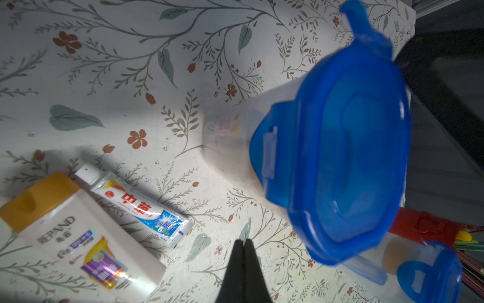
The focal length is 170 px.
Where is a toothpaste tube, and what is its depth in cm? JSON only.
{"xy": [165, 222], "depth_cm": 16.5}
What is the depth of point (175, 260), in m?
0.181
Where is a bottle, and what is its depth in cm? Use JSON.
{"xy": [54, 216], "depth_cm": 11.6}
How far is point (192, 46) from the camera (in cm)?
17.1
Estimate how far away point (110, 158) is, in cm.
14.7
